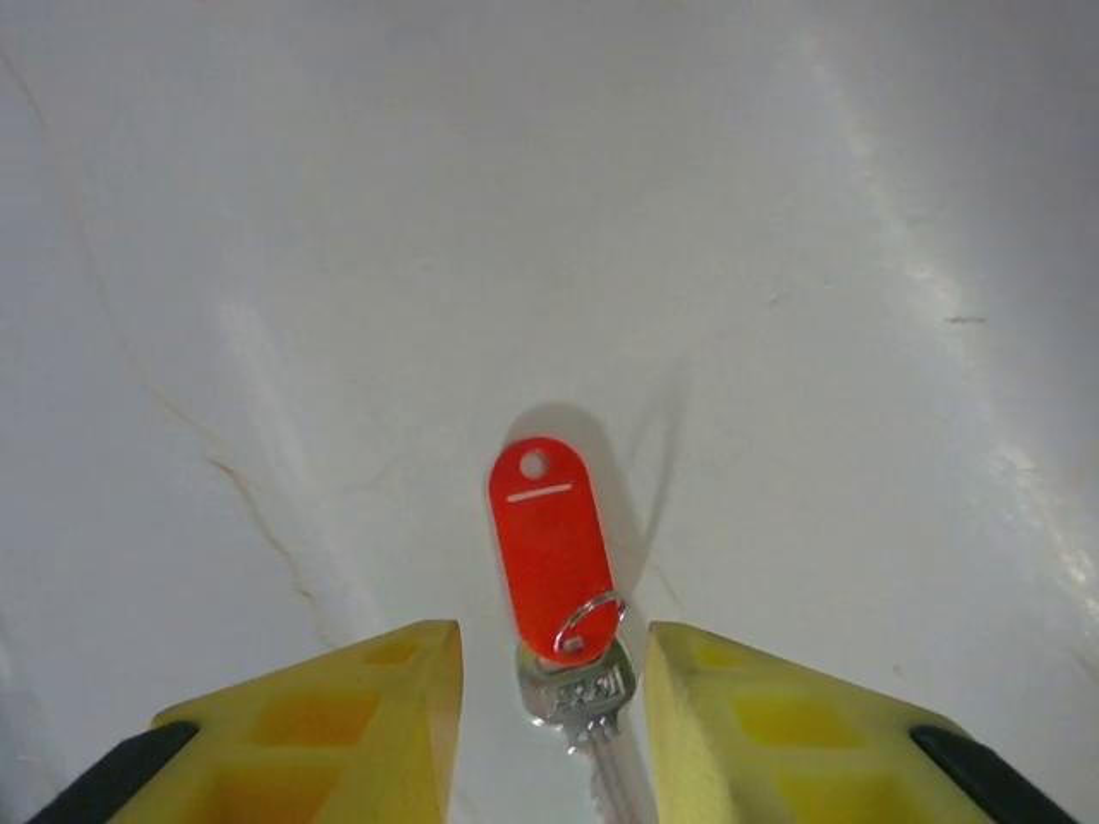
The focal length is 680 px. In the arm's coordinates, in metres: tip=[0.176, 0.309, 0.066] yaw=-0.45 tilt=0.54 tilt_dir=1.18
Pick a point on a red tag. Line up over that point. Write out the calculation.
Red tag: at (550, 539)
Where the gripper would land: (562, 585)
Error right in the image ~ -0.003 m
Error up in the image ~ 0.010 m
Image right, in the arm's axes = (cos(yaw), sin(yaw)) = (cos(-0.45), sin(-0.45)) = (0.900, -0.435)
Image up, in the arm's axes = (-sin(yaw), cos(yaw)) = (0.435, 0.900)
Move = error right * image right + error up * image up = -0.003 * (0.900, -0.435) + 0.010 * (0.435, 0.900) = (0.002, 0.010) m
Goal = tip + move = (0.176, 0.309) + (0.002, 0.010) = (0.178, 0.319) m
Distance to move = sqrt(0.002**2 + 0.010**2) = 0.010 m
Lined up before moving (within 0.02 m)? 0.010 < 0.02, so yes
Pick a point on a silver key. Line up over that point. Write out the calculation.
Silver key: at (584, 696)
Where the gripper would land: (562, 585)
Error right in the image ~ 0.005 m
Error up in the image ~ -0.023 m
Image right, in the arm's axes = (cos(yaw), sin(yaw)) = (cos(-0.45), sin(-0.45)) = (0.900, -0.435)
Image up, in the arm's axes = (-sin(yaw), cos(yaw)) = (0.435, 0.900)
Move = error right * image right + error up * image up = 0.005 * (0.900, -0.435) + (-0.023) * (0.435, 0.900) = (-0.006, -0.023) m
Goal = tip + move = (0.176, 0.309) + (-0.006, -0.023) = (0.170, 0.286) m
Distance to move = sqrt((-0.006)**2 + (-0.023)**2) = 0.024 m
Lined up before moving (within 0.02 m)? 0.024 >= 0.02, so no
